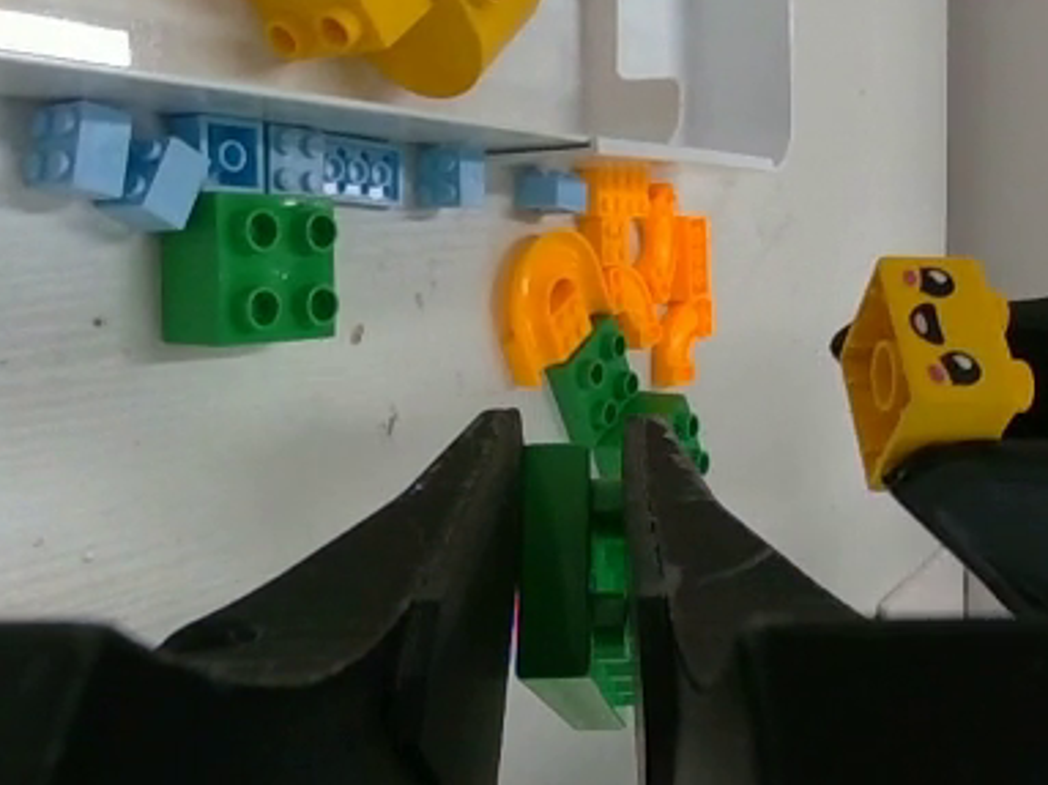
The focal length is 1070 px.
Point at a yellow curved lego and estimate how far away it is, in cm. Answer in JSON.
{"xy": [931, 370], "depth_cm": 18.2}
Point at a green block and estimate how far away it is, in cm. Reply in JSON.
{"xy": [250, 263], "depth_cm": 22.0}
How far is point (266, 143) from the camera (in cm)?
23.4
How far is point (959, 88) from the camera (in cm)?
77.6
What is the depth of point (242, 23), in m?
0.233
